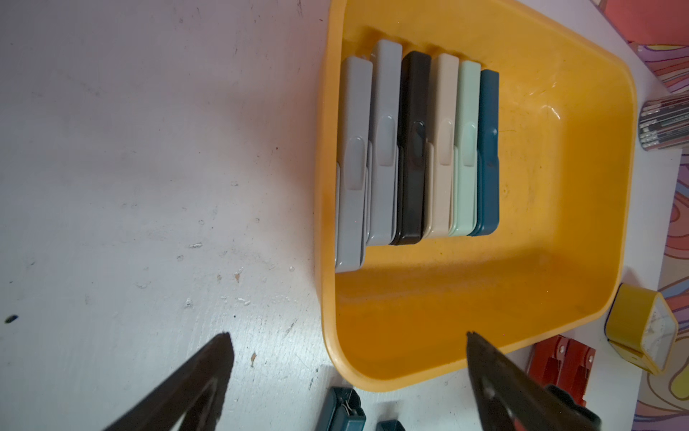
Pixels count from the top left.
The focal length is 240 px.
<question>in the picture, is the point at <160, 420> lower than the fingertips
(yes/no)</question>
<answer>Yes.</answer>
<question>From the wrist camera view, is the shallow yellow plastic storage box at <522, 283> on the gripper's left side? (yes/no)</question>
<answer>No.</answer>
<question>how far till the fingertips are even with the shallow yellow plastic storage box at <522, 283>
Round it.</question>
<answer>16 cm.</answer>
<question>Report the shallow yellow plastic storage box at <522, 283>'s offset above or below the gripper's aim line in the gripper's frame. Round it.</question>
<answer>Down: 12 cm.</answer>
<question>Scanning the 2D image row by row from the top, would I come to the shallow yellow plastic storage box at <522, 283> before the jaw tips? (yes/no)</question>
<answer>Yes.</answer>
